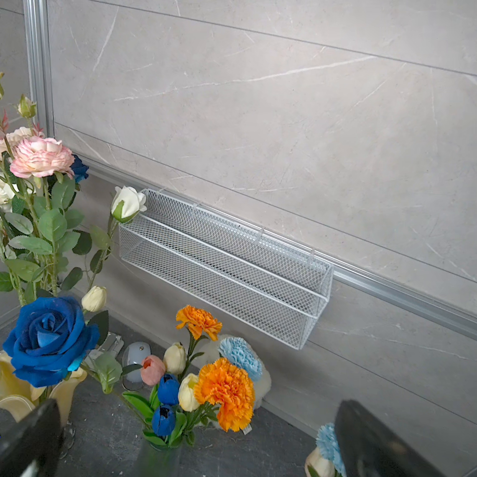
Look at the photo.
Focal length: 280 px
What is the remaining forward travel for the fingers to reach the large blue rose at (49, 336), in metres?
Close to 0.11 m.
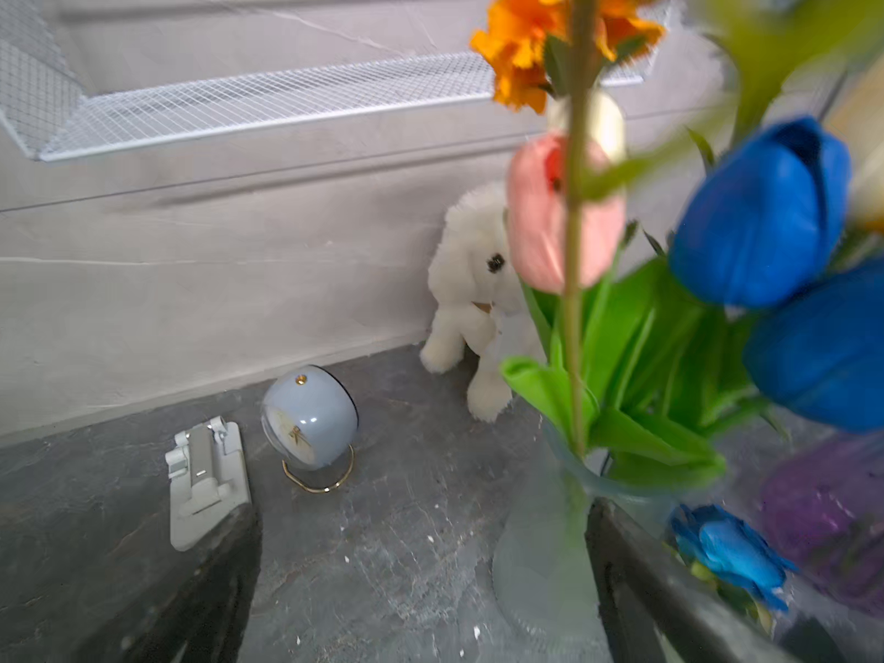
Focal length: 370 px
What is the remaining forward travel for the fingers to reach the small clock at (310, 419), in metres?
Close to 0.18 m.
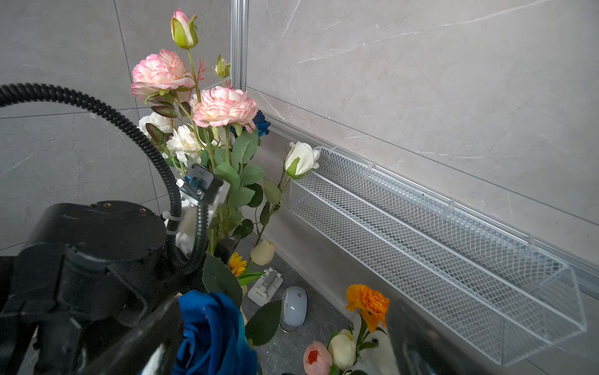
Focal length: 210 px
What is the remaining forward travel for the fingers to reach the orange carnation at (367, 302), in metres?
Close to 0.13 m.
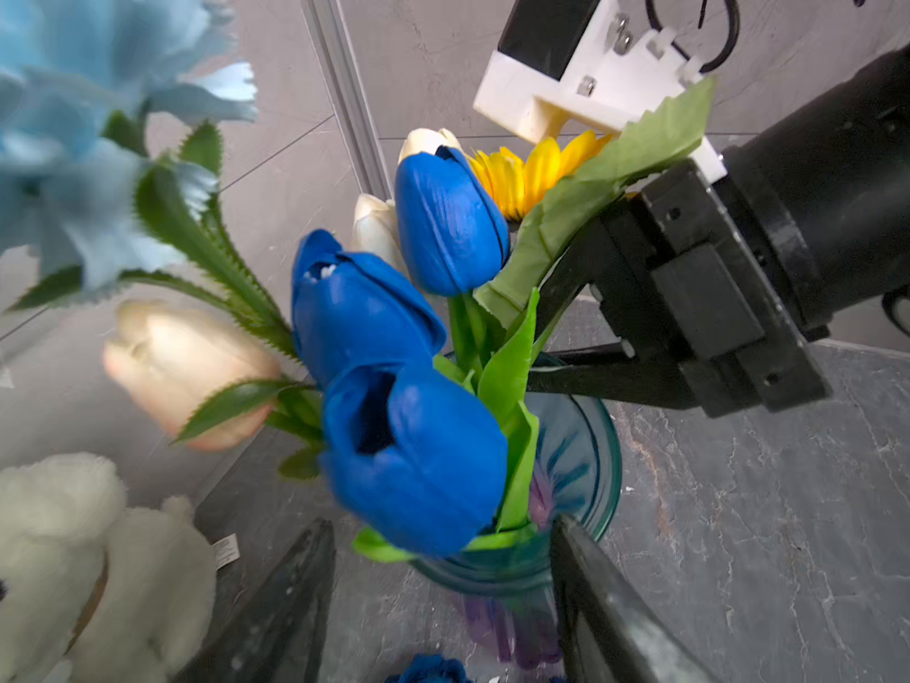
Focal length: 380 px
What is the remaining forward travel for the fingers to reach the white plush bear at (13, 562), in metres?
Close to 0.07 m.
